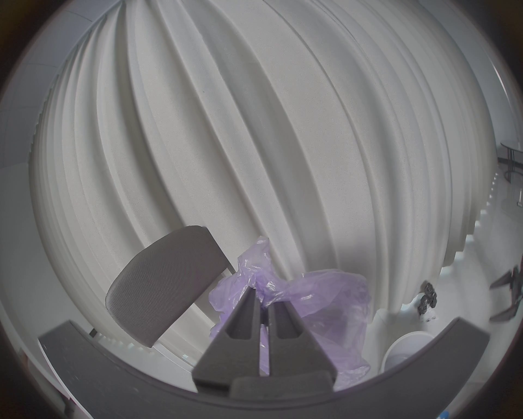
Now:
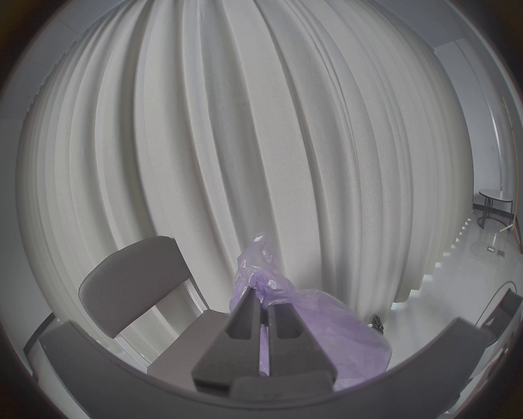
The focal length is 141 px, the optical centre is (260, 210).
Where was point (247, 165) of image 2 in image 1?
[276, 124]
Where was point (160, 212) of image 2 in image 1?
[185, 200]
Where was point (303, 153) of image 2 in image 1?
[336, 101]
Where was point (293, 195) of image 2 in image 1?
[334, 152]
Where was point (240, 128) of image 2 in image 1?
[259, 87]
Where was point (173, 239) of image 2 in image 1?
[204, 227]
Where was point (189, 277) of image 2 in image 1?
[227, 266]
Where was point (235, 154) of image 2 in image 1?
[260, 114]
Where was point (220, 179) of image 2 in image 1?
[249, 141]
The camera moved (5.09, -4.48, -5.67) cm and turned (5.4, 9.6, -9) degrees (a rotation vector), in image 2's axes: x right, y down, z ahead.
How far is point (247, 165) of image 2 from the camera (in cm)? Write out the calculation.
Same point in image 1: (276, 124)
Lens distortion: too large to triangulate
Estimated depth: about 38.7 cm
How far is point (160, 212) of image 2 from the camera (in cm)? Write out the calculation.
Same point in image 1: (185, 200)
Lens distortion: too large to triangulate
Estimated depth: about 45.1 cm
